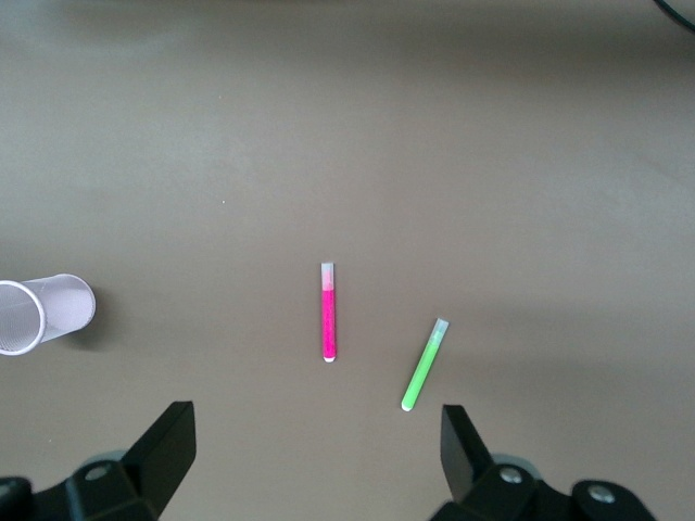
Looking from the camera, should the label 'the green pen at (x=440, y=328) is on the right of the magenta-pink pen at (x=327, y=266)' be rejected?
No.

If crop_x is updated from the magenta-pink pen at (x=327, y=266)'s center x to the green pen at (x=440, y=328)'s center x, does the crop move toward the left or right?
Right.

